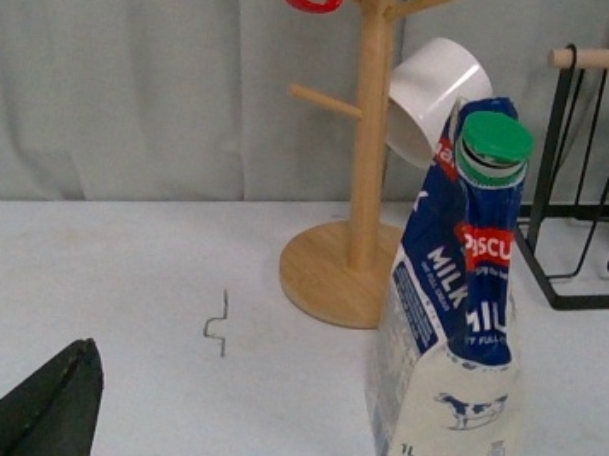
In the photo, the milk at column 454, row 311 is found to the right of the gripper.
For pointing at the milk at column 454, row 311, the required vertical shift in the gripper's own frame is down.
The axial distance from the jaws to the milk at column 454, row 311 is 6.6 in.
